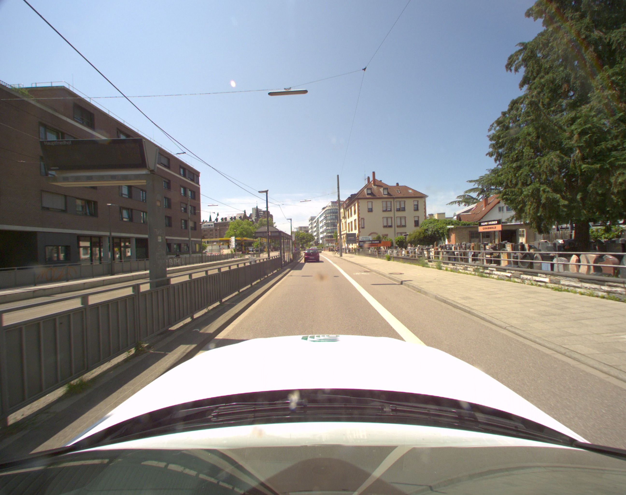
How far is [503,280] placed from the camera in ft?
27.0

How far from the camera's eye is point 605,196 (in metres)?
8.08

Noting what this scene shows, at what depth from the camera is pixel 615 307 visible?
186 inches

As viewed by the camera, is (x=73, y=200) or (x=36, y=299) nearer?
(x=36, y=299)

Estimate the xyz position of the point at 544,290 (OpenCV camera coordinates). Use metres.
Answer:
(6.25, 1.21, 6.45)

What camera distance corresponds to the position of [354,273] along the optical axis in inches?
538

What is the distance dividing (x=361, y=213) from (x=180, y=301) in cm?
4662

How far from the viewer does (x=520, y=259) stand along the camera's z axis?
368 inches

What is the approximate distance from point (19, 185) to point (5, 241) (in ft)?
17.6

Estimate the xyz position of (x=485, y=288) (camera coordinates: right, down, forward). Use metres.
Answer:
(5.20, 1.29, 7.24)

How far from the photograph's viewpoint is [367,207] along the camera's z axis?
160ft

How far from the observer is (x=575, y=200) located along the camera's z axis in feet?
34.3

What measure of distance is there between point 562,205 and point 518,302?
5795 mm

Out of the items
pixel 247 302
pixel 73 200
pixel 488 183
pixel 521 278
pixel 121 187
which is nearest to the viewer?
pixel 121 187

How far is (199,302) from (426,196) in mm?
52345

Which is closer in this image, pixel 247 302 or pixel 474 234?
pixel 247 302

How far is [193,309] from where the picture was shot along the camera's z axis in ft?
15.8

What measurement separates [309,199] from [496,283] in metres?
29.9

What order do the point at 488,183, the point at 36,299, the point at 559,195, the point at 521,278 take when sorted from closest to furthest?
the point at 521,278, the point at 36,299, the point at 559,195, the point at 488,183

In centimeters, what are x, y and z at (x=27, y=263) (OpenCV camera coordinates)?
(-2432, 147, 1968)

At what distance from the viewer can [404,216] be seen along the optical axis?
49.4m

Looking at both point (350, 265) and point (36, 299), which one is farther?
point (350, 265)

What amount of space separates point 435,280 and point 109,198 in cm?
3358
